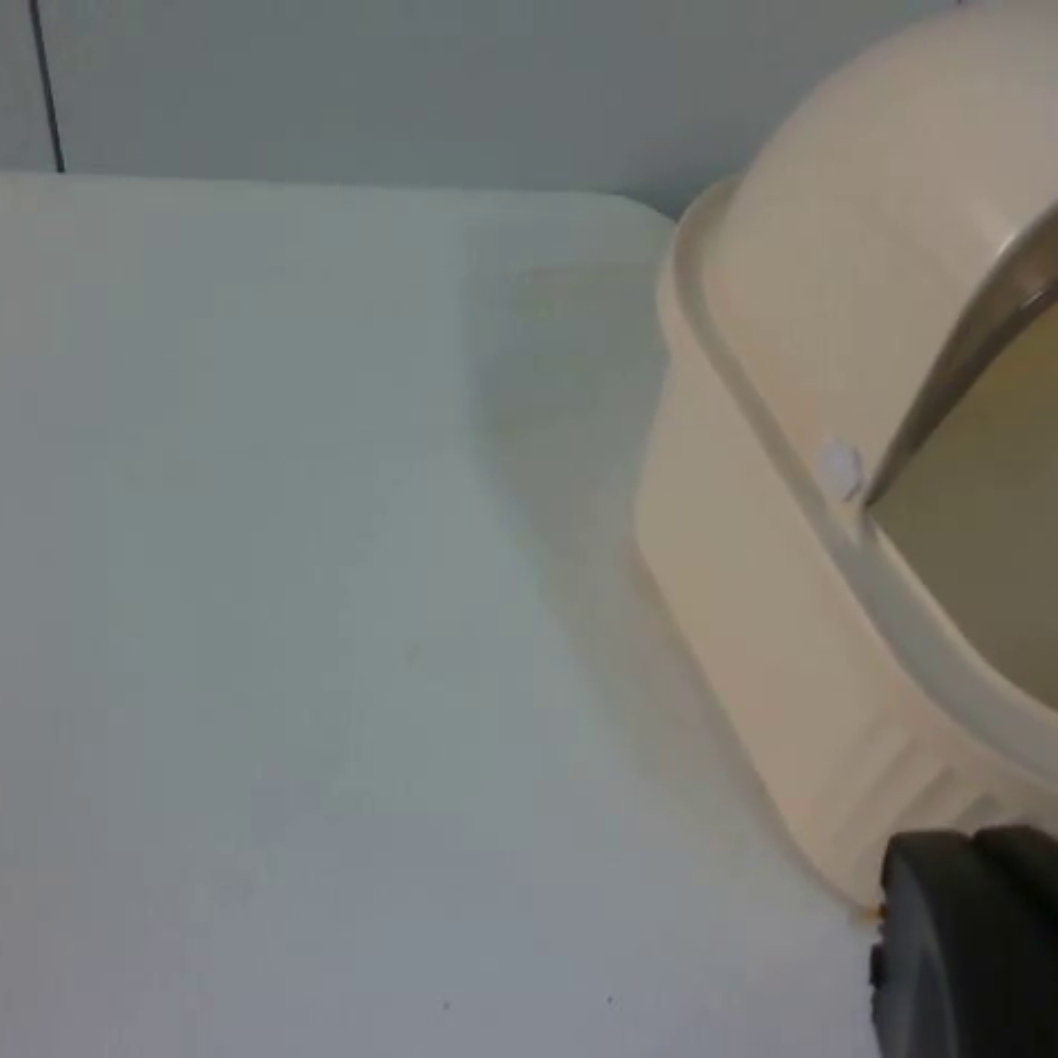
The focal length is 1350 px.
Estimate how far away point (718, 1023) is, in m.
0.444
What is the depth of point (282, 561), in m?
0.535
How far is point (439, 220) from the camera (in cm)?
66.2
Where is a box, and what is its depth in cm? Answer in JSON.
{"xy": [784, 642], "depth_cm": 44.7}
